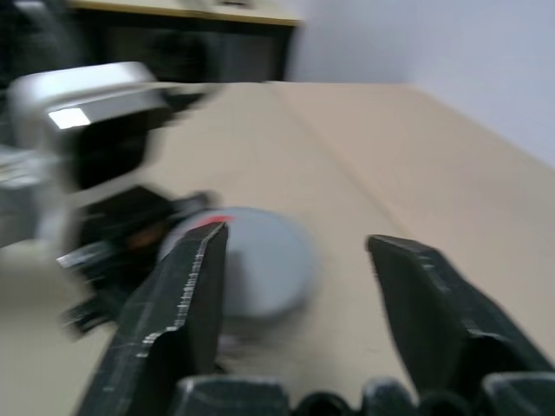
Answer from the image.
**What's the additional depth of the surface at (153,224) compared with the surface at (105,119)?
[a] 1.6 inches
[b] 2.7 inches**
[a] 1.6 inches

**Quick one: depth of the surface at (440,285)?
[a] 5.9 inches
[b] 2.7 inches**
[b] 2.7 inches

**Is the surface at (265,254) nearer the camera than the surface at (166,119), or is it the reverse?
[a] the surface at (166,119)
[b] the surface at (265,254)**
[b] the surface at (265,254)

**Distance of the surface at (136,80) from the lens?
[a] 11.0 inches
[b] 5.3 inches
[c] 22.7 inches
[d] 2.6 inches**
[b] 5.3 inches

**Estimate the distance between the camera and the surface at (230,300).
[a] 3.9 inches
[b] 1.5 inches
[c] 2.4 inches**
[a] 3.9 inches

